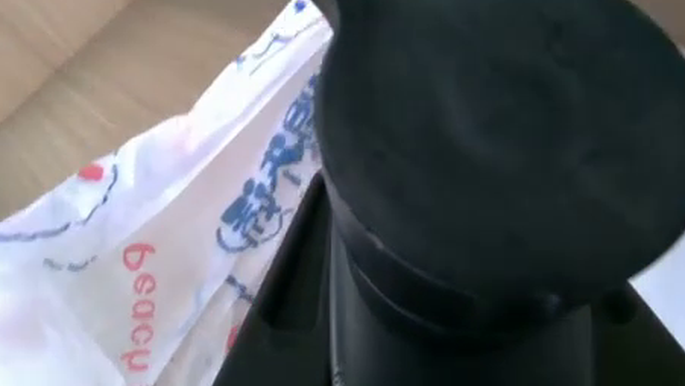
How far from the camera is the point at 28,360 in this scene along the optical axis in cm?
21.5

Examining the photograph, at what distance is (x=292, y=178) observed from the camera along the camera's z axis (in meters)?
0.27

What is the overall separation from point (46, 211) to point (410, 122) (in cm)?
23.5

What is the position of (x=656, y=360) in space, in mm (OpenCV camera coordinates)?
(49, 26, 72)

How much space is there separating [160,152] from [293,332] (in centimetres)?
19.3

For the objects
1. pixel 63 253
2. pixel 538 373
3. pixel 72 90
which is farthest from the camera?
pixel 72 90

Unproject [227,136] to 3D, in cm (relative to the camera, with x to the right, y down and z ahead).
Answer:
(-5.7, -2.9, 25.5)

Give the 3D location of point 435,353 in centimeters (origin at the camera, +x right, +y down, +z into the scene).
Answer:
(1.2, 2.1, 6.3)

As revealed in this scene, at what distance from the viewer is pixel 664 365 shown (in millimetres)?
72

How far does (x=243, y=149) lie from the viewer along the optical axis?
0.26 metres

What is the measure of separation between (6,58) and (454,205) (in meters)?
0.63

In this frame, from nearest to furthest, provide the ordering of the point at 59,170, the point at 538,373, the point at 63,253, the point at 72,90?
the point at 538,373 < the point at 63,253 < the point at 59,170 < the point at 72,90

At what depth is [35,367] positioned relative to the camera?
0.706ft

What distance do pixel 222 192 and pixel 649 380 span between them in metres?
0.22

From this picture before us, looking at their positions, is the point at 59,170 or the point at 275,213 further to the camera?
the point at 59,170

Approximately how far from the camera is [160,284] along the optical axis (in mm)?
267

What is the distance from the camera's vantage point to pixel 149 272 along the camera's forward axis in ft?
0.88

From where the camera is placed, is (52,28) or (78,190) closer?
(78,190)

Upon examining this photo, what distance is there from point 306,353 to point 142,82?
474mm

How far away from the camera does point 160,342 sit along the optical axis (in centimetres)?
26.1

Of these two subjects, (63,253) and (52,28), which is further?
(52,28)

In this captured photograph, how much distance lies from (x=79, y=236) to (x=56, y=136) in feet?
1.02

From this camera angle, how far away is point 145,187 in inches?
9.80
